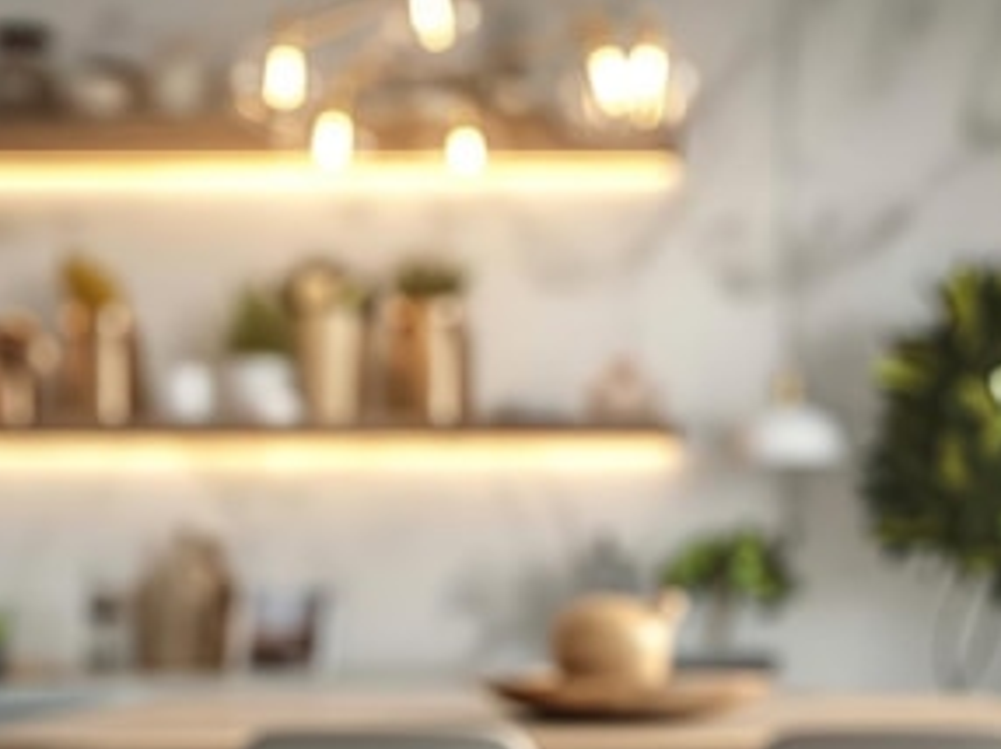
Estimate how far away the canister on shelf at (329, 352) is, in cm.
483.6
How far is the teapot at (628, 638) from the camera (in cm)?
272.9
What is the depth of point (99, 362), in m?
4.85
